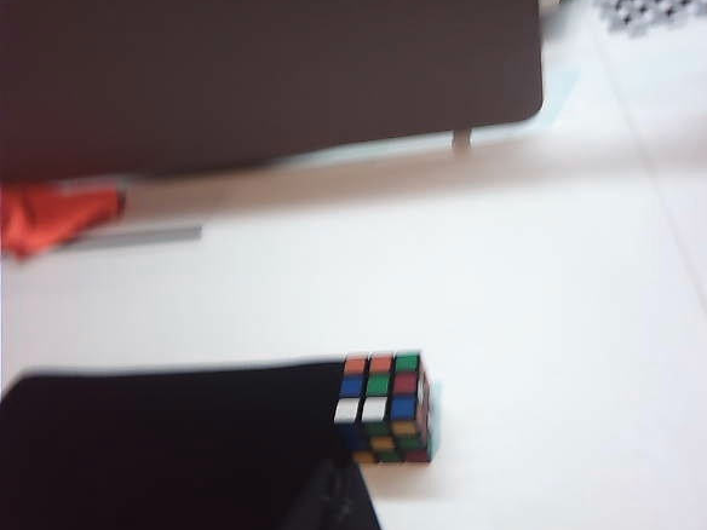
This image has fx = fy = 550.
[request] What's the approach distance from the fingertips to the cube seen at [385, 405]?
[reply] 8.0 in
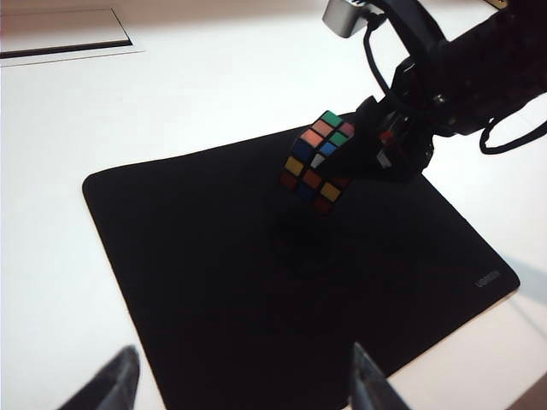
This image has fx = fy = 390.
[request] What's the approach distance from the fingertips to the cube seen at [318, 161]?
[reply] 9.8 in
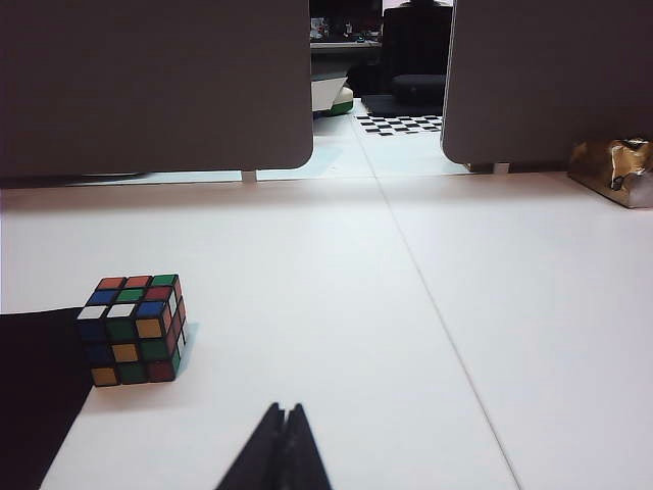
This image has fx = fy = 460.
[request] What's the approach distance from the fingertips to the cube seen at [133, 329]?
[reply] 6.8 in
